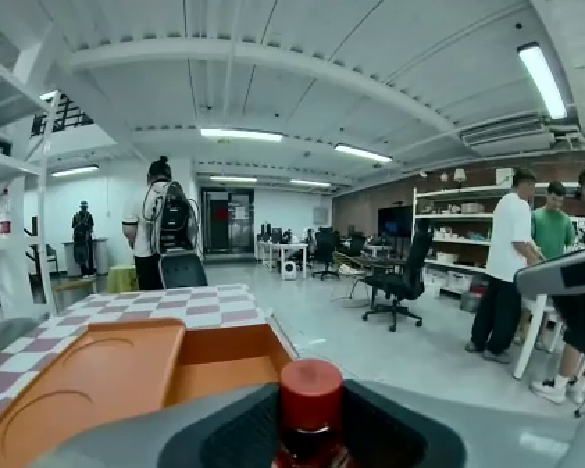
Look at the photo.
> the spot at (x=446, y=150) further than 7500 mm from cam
nope
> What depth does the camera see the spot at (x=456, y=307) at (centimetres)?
243.8 cm
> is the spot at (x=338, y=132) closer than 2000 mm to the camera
nope
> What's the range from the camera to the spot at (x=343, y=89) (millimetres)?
2436 mm
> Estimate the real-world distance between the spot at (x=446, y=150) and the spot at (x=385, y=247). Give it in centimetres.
248.4 cm
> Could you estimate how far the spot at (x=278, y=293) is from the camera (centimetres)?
313.5 cm
